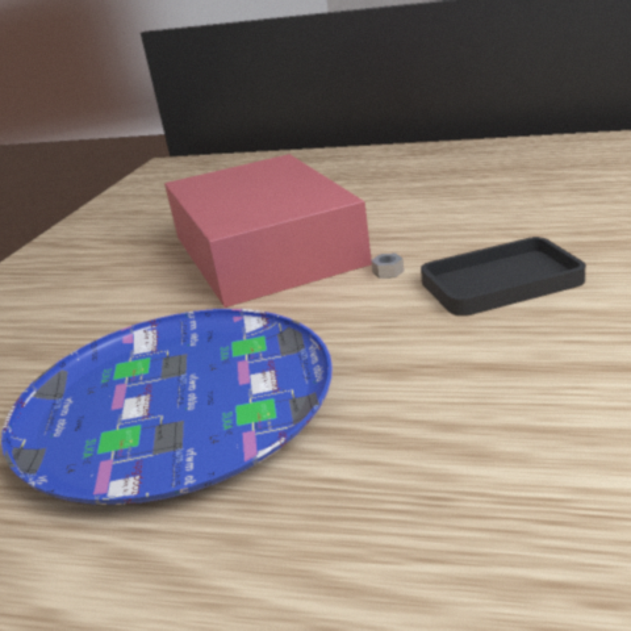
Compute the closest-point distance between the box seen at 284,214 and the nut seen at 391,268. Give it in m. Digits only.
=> 0.011
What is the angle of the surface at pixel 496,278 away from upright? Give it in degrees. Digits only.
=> 90
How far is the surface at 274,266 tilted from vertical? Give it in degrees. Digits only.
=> 0
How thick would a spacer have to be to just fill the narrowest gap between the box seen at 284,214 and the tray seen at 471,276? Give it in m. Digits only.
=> 0.063
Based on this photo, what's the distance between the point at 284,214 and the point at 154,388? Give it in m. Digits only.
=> 0.205
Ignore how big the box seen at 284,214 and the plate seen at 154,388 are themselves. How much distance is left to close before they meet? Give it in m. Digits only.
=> 0.031
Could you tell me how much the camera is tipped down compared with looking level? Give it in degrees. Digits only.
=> 28
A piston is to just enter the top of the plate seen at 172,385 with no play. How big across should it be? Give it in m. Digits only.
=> 0.222
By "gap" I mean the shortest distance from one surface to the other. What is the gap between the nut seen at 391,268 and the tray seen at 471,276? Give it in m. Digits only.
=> 0.026
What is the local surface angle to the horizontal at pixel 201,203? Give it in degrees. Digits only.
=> 0
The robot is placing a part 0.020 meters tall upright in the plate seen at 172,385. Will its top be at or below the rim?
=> no
